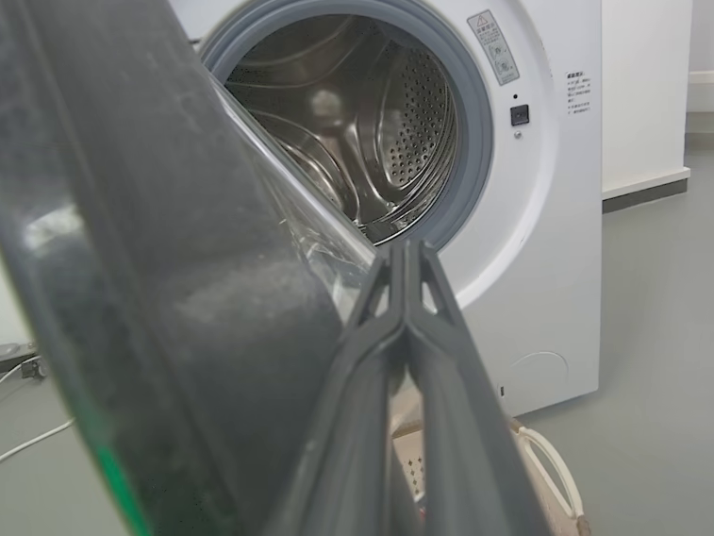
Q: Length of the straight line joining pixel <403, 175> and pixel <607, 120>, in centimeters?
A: My estimate is 61.8 centimeters.
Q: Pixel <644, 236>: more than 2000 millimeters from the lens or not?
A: No.
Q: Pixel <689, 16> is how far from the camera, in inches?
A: About 39.1 inches from the camera.
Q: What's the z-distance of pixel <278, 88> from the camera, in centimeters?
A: That's 80.7 centimeters.
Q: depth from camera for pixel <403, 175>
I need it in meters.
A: Pixel <403, 175> sits about 0.911 meters away.
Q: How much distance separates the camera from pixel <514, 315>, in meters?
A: Pixel <514, 315> sits about 0.608 meters away.
